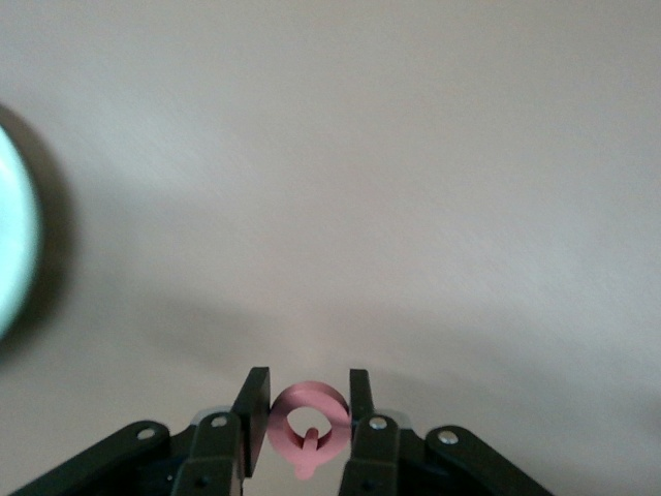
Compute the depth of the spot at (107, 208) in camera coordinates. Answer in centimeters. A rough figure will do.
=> About 26 centimeters.
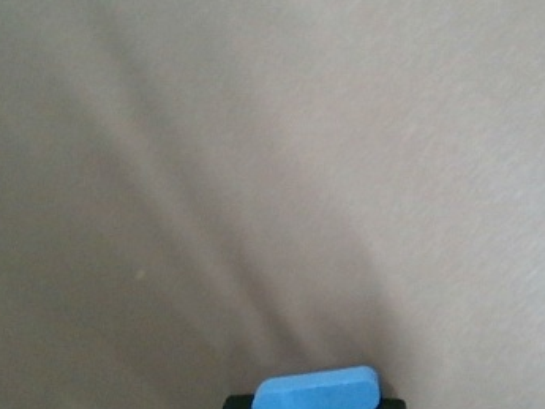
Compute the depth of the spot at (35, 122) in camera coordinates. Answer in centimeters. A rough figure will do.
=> About 15 centimeters.
